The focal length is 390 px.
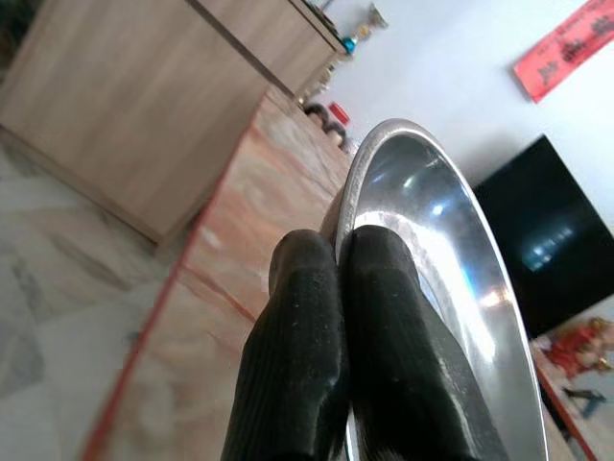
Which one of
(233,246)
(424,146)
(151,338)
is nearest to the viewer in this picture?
(424,146)

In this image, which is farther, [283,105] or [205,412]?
[283,105]

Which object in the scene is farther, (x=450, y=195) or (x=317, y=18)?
(x=317, y=18)

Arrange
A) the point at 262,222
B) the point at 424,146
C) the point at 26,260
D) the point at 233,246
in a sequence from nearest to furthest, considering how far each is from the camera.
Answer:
the point at 424,146, the point at 233,246, the point at 262,222, the point at 26,260

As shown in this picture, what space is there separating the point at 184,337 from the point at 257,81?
0.877 meters

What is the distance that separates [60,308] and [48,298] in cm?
3.8

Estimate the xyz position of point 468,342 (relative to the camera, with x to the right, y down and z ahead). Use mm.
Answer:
(88, 63, 217)

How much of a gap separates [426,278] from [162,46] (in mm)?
964

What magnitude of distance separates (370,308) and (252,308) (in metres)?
0.236

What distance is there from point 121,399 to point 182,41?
947 millimetres

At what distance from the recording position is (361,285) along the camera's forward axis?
7.4 centimetres

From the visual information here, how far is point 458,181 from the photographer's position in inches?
8.05

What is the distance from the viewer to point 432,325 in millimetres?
64

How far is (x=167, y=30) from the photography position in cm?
91.6

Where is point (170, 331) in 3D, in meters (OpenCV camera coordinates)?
(-0.081, 0.058, 0.223)

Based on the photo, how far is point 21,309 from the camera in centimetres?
88.1

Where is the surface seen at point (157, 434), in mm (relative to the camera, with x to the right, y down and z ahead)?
(-71, 94, 178)

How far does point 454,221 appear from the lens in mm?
214

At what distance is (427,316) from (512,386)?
0.183 metres

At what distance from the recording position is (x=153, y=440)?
175 mm

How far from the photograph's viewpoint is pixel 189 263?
27.5cm

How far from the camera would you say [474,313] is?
8.72 inches

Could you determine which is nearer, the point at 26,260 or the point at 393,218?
the point at 393,218
